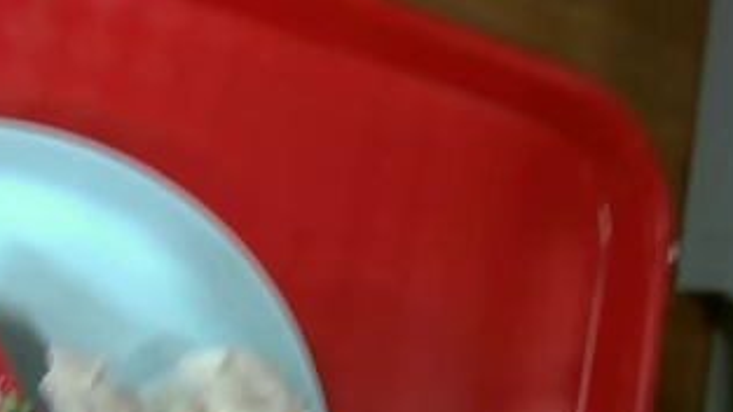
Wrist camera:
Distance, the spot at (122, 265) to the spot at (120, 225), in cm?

1.1cm

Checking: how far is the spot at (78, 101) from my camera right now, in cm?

20.8cm

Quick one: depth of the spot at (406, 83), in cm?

25.5cm

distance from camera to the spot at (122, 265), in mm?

200mm

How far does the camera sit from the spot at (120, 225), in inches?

7.8in

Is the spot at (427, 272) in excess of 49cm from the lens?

no

